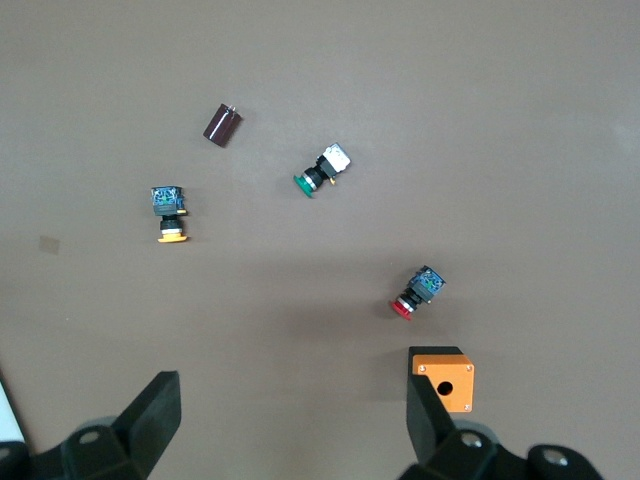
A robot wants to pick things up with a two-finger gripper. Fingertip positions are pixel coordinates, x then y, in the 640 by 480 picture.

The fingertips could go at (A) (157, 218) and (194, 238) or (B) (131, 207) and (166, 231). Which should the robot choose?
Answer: A

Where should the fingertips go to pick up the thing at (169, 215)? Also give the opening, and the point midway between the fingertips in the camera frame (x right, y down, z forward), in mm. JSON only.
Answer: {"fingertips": [[155, 217], [194, 209]], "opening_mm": 58, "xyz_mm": [-213, -40, 557]}

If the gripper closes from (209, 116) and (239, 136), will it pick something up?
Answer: Yes

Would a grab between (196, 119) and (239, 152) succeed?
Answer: Yes

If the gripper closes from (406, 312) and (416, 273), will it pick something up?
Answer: No

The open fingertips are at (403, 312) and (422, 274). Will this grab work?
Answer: No

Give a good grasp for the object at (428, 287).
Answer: [[397, 279], [428, 307]]

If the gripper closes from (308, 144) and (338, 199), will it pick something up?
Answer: Yes

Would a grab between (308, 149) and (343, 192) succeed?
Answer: Yes

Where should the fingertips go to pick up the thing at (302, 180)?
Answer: [[310, 156], [338, 189]]

